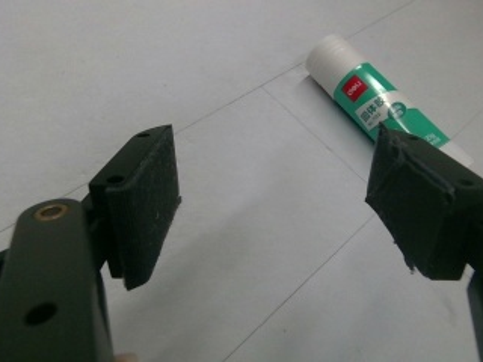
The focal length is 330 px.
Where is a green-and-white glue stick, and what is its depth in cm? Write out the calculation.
Pixel: (344, 73)
Endpoints: (367, 133), (402, 96)
Span in pixels = √((402 - 367)² + (133 - 96)²) = 51 px
Real span ≈ 2.4 cm
Depth = focal length · real span / span in pixels = 330 · 2.4 / 51 = 15.5 cm
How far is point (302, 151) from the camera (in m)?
0.17
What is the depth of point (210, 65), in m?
0.19
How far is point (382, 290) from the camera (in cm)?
13.5
